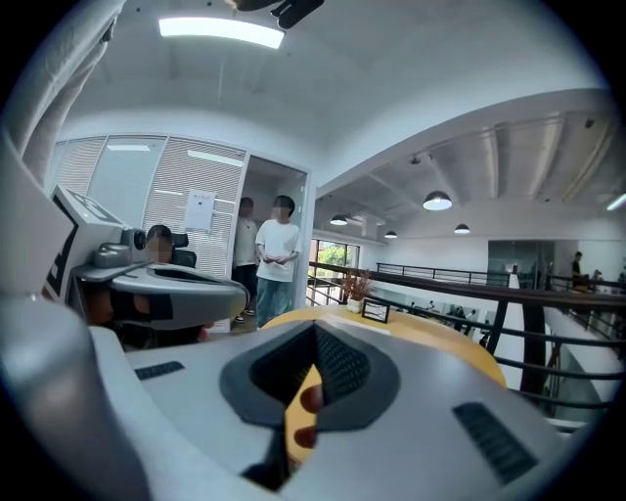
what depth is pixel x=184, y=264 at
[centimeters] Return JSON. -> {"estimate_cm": 106.5}
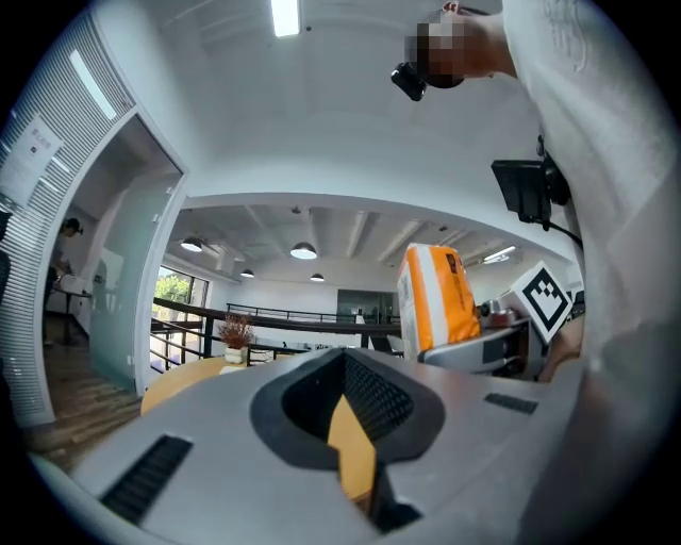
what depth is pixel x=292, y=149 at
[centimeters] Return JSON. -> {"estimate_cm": 143.0}
